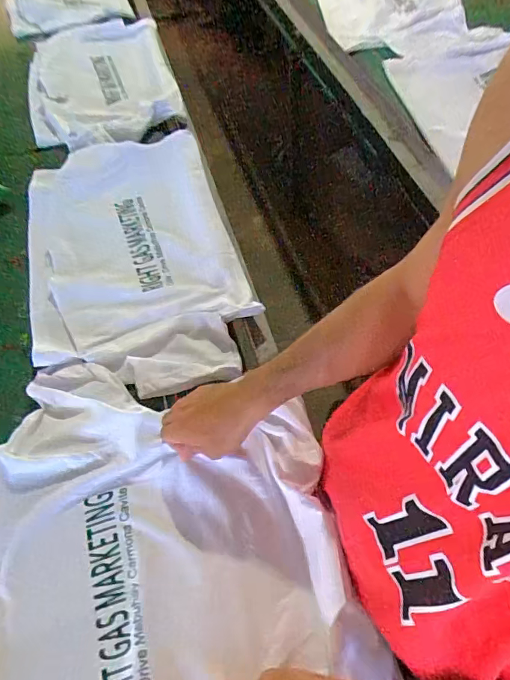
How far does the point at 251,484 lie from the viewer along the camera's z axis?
0.58 metres

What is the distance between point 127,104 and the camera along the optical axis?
3.244 feet

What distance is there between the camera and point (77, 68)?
1030 mm

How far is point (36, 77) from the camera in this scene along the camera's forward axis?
104.9 cm

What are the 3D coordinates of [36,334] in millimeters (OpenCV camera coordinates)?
(-343, -9, 714)

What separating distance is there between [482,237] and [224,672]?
0.50m

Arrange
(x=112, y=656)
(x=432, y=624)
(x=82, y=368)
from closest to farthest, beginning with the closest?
(x=432, y=624), (x=112, y=656), (x=82, y=368)

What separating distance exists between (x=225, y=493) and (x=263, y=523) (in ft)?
0.20

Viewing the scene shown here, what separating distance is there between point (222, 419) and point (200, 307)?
25.4 cm

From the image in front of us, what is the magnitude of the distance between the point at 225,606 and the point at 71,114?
3.226ft

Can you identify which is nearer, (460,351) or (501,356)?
(501,356)

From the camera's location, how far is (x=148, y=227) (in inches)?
33.04

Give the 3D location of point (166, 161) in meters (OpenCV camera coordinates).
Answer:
(-0.173, -0.351, 0.896)

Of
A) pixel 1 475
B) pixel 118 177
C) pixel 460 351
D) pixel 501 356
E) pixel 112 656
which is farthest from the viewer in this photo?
pixel 118 177

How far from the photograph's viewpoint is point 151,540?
1.822 feet

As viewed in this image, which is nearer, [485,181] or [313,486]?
[485,181]

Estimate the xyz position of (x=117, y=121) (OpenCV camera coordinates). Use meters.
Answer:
(-0.290, -0.462, 0.962)

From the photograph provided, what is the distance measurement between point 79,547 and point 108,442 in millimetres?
130

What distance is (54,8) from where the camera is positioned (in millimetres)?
1184

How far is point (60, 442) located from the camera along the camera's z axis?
609mm

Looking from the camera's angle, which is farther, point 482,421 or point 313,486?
point 313,486

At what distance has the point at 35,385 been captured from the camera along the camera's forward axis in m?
0.67

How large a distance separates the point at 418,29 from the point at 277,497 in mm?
1215
